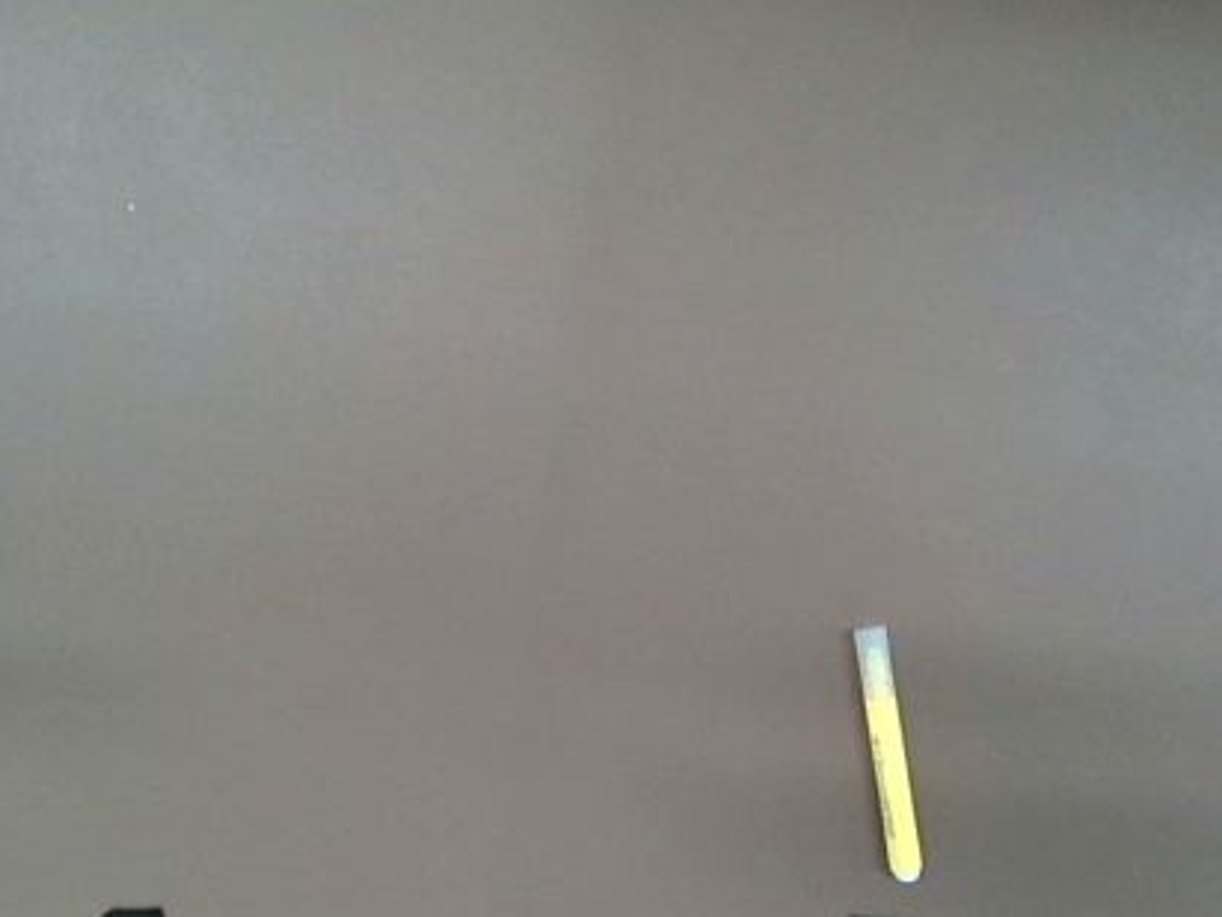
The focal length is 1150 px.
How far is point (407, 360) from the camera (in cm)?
55.9
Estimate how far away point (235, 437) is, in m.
0.564
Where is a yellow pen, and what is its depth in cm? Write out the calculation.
Pixel: (891, 752)
Endpoints: (868, 626), (907, 881)
Size in pixels = sqrt((907 - 868)**2 + (881 - 626)**2) = 258 px
True size ~ 13.3 cm
Depth = focal length * true size / size in pixels = 1150 * 13.3 / 258 = 59.3 cm
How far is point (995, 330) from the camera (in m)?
0.557
